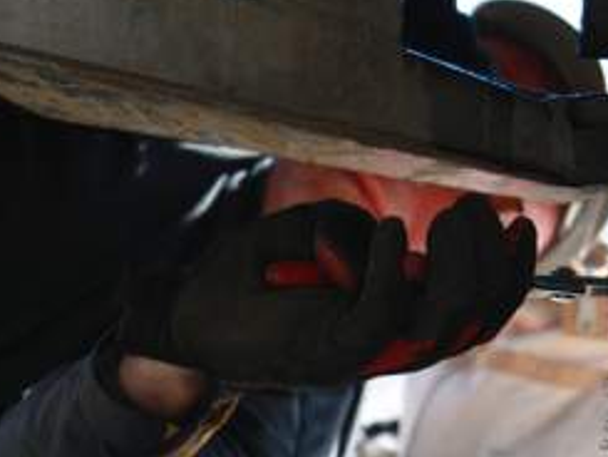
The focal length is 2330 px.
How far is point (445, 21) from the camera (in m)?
1.29
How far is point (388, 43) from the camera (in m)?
1.17
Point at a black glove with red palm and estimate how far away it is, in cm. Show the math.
Position in the image: (331, 296)
Edges: (122, 326), (529, 266)
Apparent size = √((529 − 122)² + (326 − 266)²) = 411 px
Physical size ≈ 19.8 cm
Distance from the camera = focal length × physical size / apparent size = 2330 × 19.8 / 411 = 112.2 cm
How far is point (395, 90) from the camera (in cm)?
116.9
